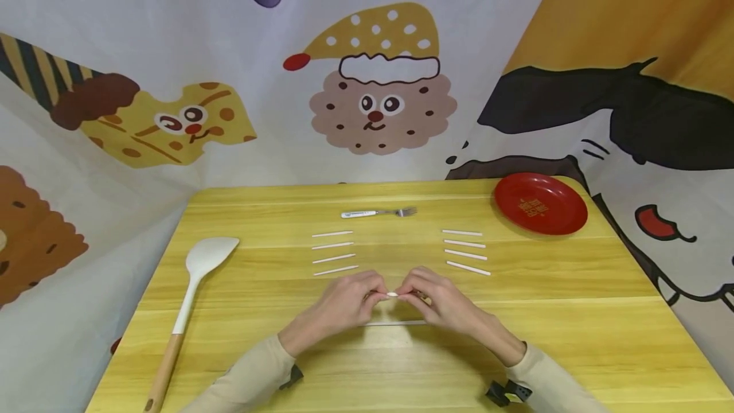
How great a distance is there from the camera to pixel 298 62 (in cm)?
40.0

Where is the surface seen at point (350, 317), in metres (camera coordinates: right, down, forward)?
(-0.020, 0.168, 0.371)

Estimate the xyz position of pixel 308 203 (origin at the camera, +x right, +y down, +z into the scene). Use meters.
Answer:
(-0.141, -0.009, 0.665)

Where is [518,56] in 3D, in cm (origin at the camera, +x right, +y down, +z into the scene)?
(25.0, -26.9, 43.4)

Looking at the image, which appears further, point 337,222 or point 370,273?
point 337,222

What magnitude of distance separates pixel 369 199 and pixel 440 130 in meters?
0.246

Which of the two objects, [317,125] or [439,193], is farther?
[439,193]

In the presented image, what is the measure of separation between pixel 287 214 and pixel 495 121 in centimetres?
50.3

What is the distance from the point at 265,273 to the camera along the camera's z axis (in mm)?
542

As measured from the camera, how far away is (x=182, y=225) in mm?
623

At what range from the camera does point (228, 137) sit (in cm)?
54.0

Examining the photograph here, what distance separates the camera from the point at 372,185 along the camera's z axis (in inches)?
27.95

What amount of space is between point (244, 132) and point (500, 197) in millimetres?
608

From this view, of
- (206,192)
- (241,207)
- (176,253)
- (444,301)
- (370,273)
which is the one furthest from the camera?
(206,192)

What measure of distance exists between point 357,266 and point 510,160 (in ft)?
1.583

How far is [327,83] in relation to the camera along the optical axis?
0.443 metres

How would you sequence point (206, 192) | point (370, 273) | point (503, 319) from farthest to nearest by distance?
point (206, 192) → point (503, 319) → point (370, 273)

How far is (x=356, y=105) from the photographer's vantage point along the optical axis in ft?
1.588

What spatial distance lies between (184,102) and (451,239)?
57.9 cm

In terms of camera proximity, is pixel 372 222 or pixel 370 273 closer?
pixel 370 273

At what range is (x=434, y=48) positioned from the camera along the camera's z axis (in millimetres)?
394

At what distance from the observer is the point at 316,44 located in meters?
0.382

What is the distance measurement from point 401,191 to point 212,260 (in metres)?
0.460
